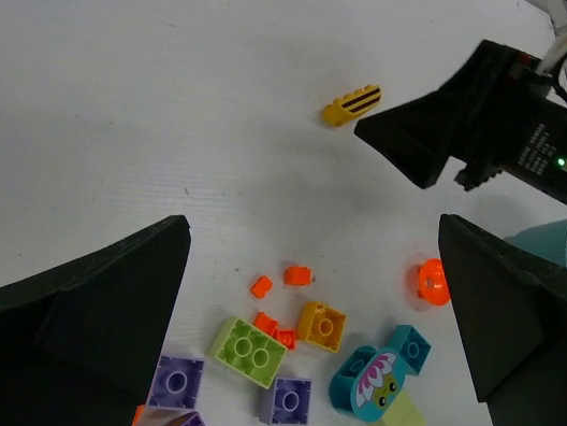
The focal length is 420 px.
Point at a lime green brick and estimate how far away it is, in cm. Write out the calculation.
Location: (242, 346)
Opposite edges: (218, 334), (277, 367)
Size in pixels = √((277 − 218)² + (367 − 334)²) = 68 px
True size ≈ 5.0 cm
Depth = focal length × true size / size in pixels = 420 × 5.0 / 68 = 30.9 cm
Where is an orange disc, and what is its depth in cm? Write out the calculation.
Location: (433, 285)
Opposite edges: (426, 261), (437, 305)
Size in pixels = √((437 − 426)² + (305 − 261)²) = 45 px
True size ≈ 4.4 cm
Depth = focal length × true size / size in pixels = 420 × 4.4 / 45 = 41.1 cm
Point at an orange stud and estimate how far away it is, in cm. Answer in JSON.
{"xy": [261, 287], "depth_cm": 33.4}
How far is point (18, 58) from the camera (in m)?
0.290
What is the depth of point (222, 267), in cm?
32.8
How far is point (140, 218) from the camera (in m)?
0.304
